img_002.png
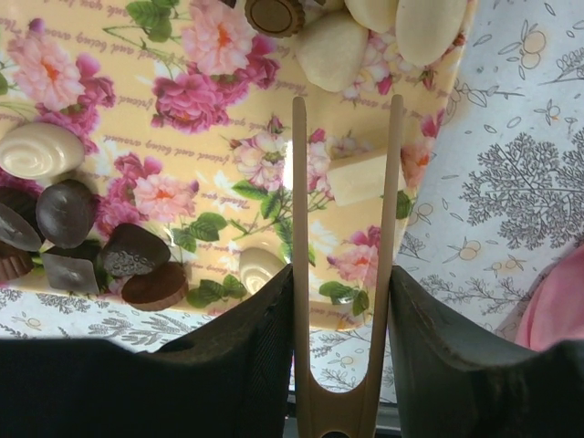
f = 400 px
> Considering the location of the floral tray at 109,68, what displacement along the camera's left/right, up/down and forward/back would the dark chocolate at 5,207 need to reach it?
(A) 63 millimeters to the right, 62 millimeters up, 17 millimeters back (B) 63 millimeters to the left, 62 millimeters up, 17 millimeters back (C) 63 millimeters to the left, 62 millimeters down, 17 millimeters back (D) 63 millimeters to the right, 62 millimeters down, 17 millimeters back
(A)
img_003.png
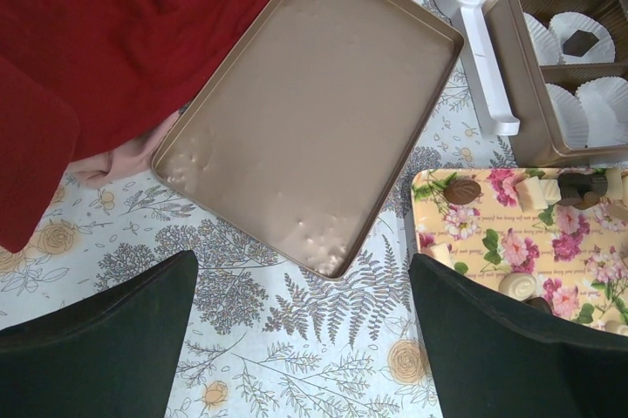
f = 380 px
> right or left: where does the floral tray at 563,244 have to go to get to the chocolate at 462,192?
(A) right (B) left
(B)
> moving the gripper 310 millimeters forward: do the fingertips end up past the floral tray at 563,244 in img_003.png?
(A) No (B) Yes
(B)
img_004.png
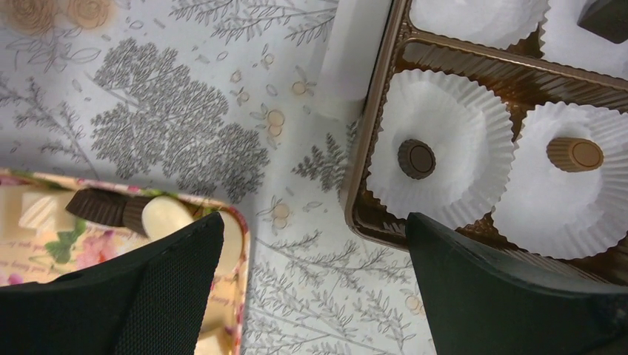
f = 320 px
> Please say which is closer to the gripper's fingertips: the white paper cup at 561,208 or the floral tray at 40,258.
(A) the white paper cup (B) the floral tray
(A)
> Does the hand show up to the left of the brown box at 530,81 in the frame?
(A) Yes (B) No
(A)
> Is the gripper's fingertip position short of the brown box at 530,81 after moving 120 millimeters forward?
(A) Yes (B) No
(B)
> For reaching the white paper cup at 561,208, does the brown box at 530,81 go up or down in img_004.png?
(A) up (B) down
(B)
